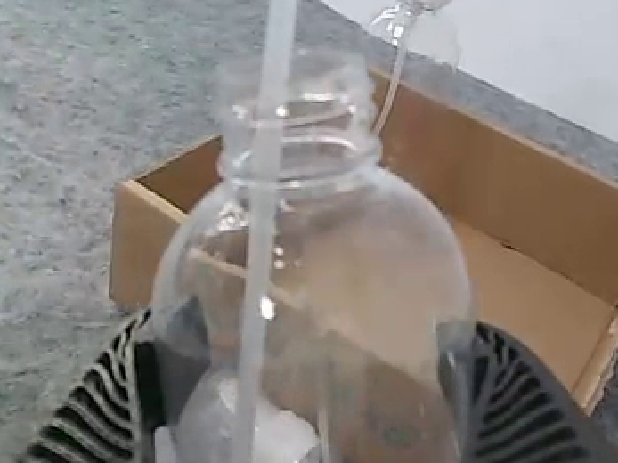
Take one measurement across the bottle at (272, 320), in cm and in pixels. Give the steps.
Real size ≈ 4.7 cm
Opposite edges: (152, 320), (472, 320)
Apparent size = 472 - 152 = 320 px
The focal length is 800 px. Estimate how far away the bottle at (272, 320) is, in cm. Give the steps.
Depth = focal length · real size / apparent size = 800 · 4.7 / 320 = 11.8 cm
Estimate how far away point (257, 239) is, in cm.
10.9
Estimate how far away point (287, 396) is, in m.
0.112
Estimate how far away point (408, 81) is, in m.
0.331
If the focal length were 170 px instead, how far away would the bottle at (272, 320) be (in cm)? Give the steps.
Depth = focal length · real size / apparent size = 170 · 4.7 / 320 = 2.5 cm
